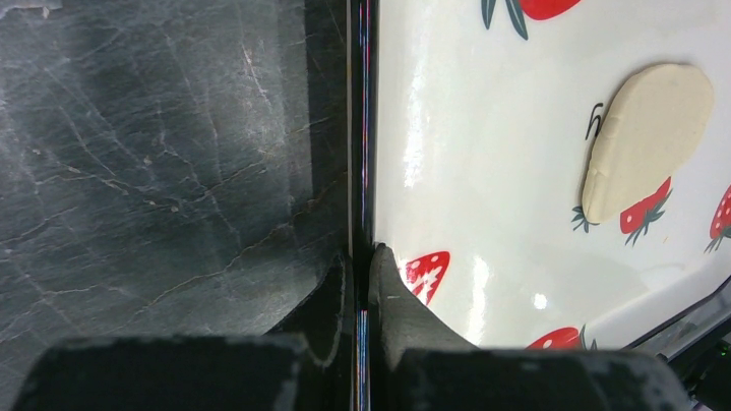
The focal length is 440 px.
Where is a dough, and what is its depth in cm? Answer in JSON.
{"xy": [659, 110], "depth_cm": 21.0}
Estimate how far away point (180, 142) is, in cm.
11.0
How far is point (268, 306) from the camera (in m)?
0.145
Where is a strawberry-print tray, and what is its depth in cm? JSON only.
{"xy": [519, 36], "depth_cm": 15.1}
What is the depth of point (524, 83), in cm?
16.2
